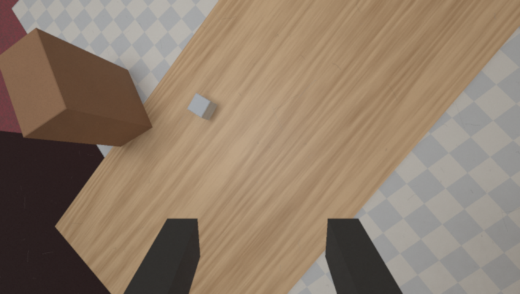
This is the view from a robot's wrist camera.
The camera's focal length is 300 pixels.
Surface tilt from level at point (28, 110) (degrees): 0 degrees
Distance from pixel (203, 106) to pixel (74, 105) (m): 0.15 m
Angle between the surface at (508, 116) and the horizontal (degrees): 0 degrees
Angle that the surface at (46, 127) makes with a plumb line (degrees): 0 degrees
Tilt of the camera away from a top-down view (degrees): 16 degrees
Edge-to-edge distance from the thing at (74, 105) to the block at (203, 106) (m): 0.07 m
